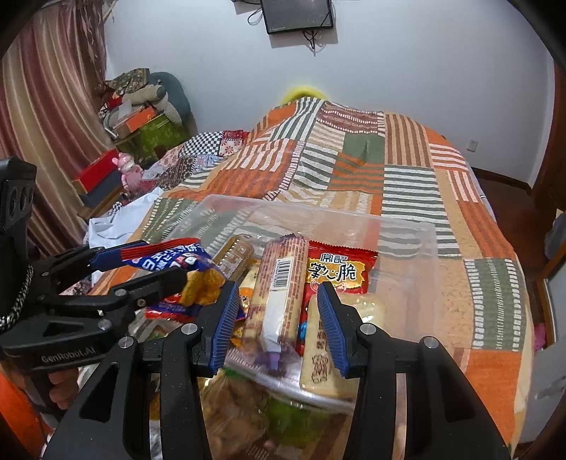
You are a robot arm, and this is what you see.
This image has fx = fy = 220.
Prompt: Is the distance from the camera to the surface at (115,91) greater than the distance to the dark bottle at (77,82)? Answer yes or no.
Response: dark bottle not visible

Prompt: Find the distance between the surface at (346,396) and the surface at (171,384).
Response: 11.7 centimeters

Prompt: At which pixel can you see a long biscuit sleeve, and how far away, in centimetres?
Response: (283,283), 17.4 centimeters

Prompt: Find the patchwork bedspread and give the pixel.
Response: (443,197)

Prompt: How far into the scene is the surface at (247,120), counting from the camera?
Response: 144.5 centimeters

